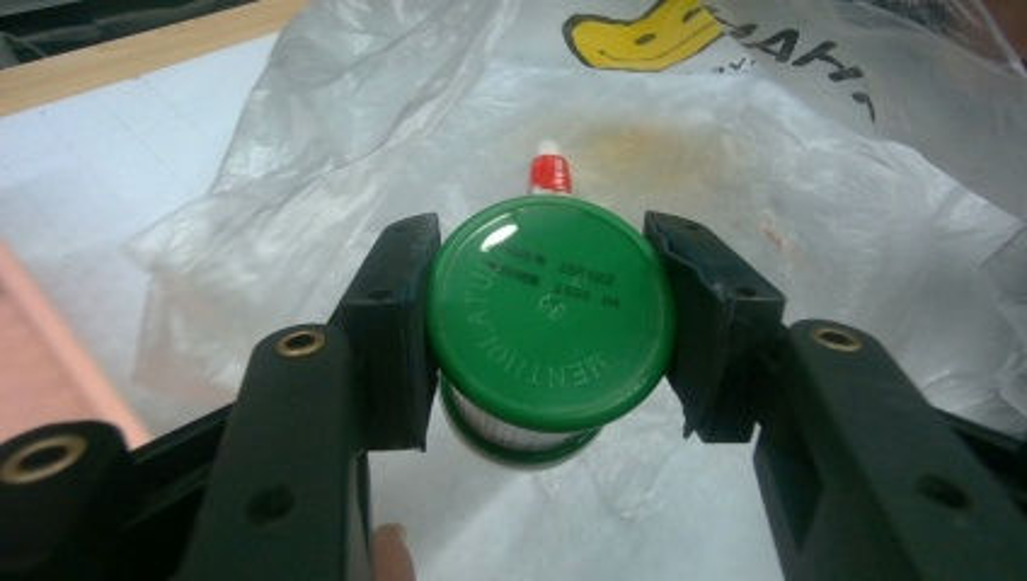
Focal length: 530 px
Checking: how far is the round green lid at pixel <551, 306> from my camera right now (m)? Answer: It's roughly 0.074 meters from the lens.
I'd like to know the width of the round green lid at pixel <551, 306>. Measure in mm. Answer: 34 millimeters
